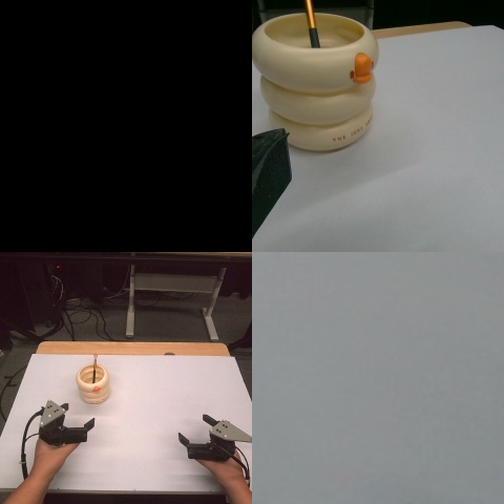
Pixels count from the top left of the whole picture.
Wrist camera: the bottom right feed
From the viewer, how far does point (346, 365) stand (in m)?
0.226

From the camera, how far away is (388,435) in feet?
0.650

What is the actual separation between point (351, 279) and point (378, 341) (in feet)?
0.174

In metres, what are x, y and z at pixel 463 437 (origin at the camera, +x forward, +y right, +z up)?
(0.202, 0.028, -0.021)

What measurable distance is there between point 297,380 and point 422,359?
0.174ft

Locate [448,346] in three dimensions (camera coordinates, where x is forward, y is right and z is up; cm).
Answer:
(24.4, 2.8, 1.3)

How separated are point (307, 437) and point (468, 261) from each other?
6.33 inches

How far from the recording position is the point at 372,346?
238mm

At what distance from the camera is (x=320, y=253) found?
0.301 m

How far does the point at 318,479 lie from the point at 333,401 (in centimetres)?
3.8

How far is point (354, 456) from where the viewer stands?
18.8cm

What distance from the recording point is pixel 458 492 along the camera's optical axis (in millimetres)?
183

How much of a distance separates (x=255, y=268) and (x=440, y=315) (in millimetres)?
94

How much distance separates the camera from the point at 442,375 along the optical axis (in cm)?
22.8

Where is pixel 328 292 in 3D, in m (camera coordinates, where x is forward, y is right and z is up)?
(0.269, -0.024, 0.041)

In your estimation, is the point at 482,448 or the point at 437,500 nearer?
the point at 437,500

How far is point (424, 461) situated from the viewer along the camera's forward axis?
191mm

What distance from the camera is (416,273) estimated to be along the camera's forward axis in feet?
0.958

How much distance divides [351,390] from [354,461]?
3.5 cm
